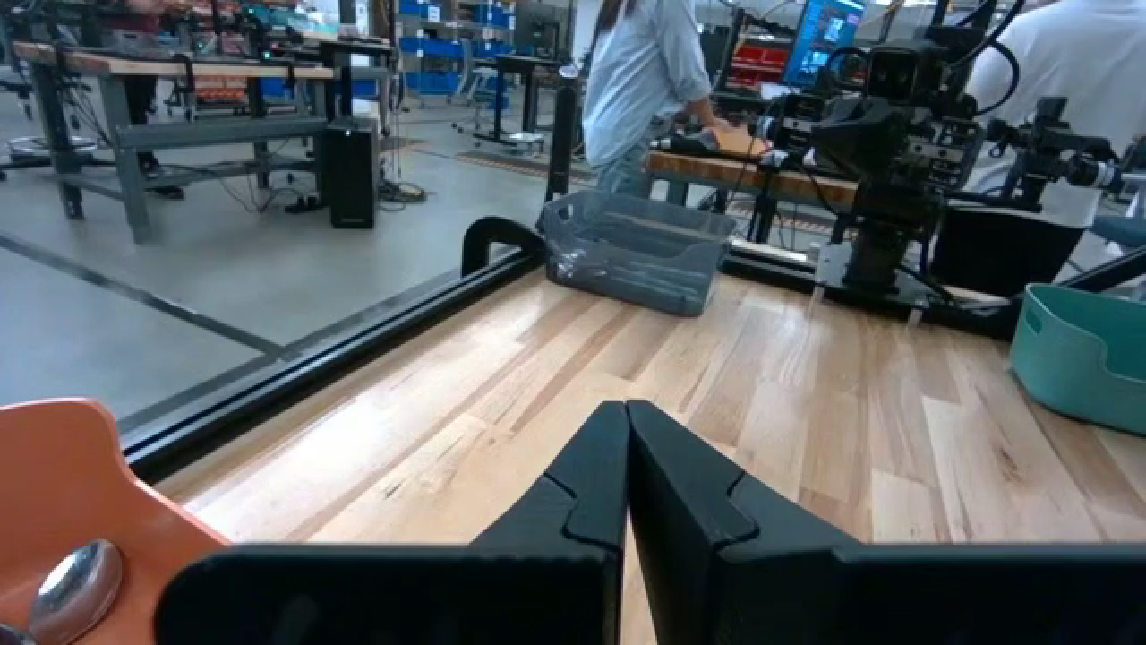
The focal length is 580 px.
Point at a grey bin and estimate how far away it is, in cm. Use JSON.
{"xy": [658, 275], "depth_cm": 59.8}
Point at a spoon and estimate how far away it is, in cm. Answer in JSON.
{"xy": [77, 592], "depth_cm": 22.7}
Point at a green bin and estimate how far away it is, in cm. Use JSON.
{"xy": [1080, 332], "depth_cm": 46.8}
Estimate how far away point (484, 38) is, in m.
5.581
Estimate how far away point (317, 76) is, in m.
3.796
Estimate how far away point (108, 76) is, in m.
2.639
